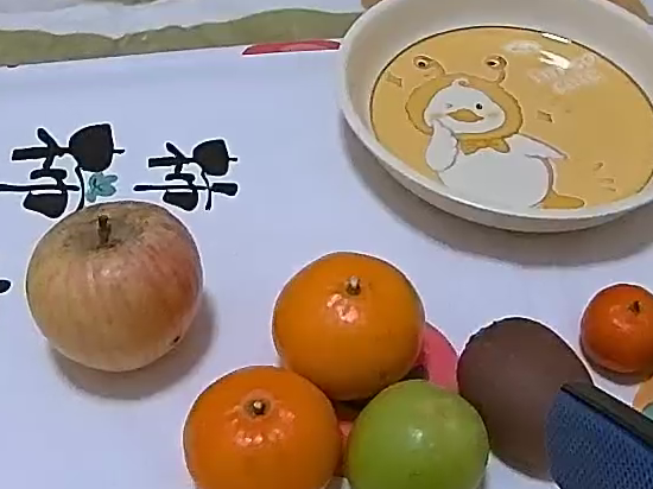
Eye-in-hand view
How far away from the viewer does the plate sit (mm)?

Approx. 477 mm

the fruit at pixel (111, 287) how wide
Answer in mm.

Approx. 72 mm

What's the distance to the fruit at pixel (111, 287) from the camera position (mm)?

Approx. 340 mm

